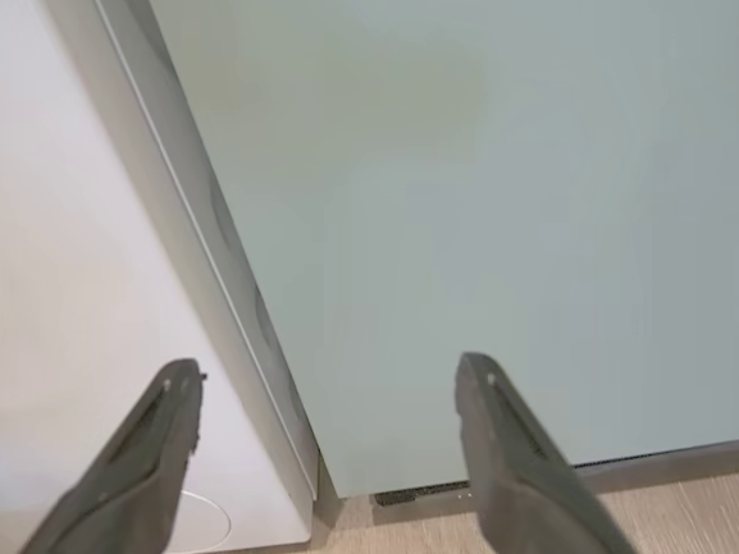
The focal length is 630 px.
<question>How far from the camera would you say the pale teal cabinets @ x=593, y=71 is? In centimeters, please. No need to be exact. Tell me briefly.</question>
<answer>From the viewpoint of this photo, the pale teal cabinets @ x=593, y=71 is 28 cm away.</answer>
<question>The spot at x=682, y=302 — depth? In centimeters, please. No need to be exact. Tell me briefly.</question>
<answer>Seen from the camera, the spot at x=682, y=302 lies at a depth of 38 cm.</answer>
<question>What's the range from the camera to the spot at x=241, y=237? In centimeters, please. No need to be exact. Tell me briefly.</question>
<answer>In camera coordinates, the spot at x=241, y=237 has a depth of 32 cm.</answer>
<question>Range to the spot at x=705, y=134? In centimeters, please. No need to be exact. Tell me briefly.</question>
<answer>The z-distance from the camera to the spot at x=705, y=134 is 31 cm.</answer>
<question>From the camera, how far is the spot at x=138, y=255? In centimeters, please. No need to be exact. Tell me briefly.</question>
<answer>The spot at x=138, y=255 lies at roughly 32 cm from the camera.</answer>
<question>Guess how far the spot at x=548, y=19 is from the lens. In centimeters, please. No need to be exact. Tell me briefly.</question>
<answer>Relative to the camera, the spot at x=548, y=19 sits at a depth of 27 cm.</answer>
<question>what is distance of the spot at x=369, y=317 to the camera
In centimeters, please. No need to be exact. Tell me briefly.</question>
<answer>The spot at x=369, y=317 sits 37 cm from the camera.</answer>
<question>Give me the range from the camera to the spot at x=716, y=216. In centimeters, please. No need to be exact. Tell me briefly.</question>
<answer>The z-distance from the camera to the spot at x=716, y=216 is 34 cm.</answer>
